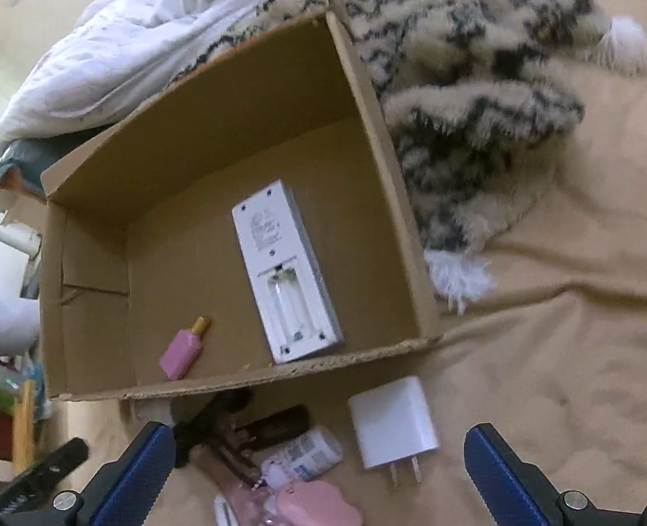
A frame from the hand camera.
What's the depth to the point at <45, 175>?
Roughly 25.3 centimetres.
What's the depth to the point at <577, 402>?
Roughly 14.4 centimetres.
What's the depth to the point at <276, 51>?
Roughly 18.4 centimetres.
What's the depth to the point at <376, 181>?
Roughly 23.9 centimetres.
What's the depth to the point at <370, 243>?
Roughly 23.0 centimetres.
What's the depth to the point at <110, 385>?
Roughly 26.2 centimetres.
